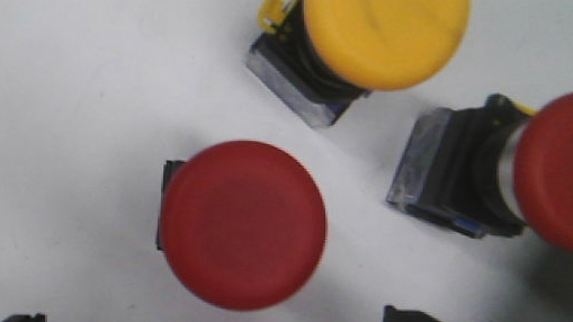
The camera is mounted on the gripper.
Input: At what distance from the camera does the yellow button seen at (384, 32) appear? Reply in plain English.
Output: The yellow button seen at (384, 32) is at a depth of 4.9 in.
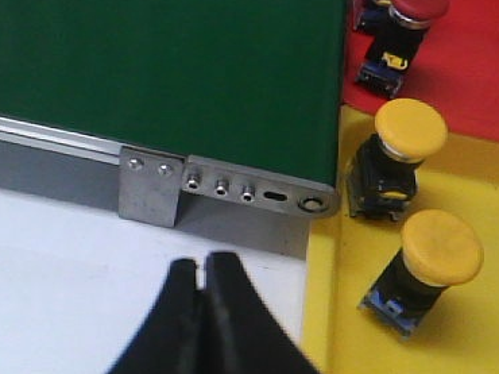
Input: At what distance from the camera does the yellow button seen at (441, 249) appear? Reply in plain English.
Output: The yellow button seen at (441, 249) is at a depth of 12.0 in.
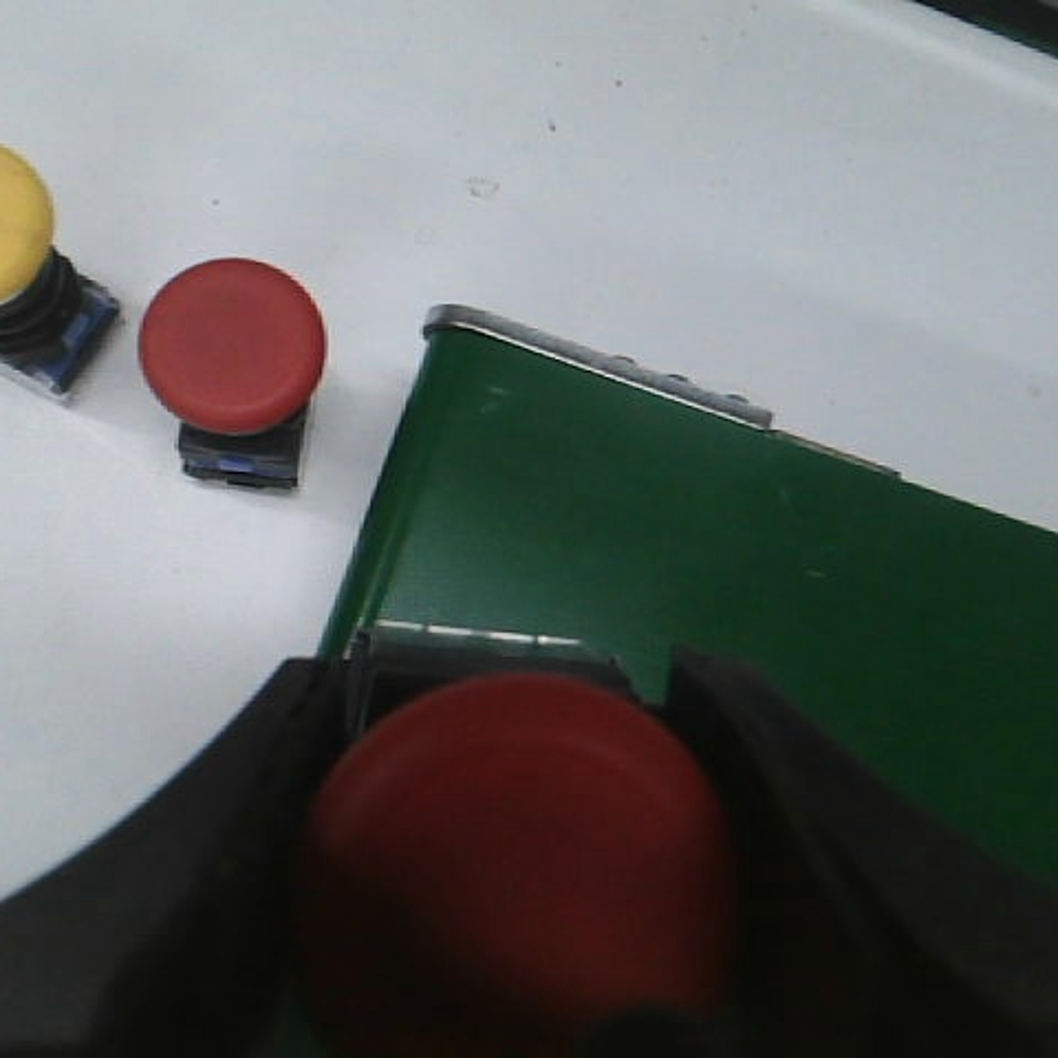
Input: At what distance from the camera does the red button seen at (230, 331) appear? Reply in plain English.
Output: The red button seen at (230, 331) is at a depth of 9.0 in.
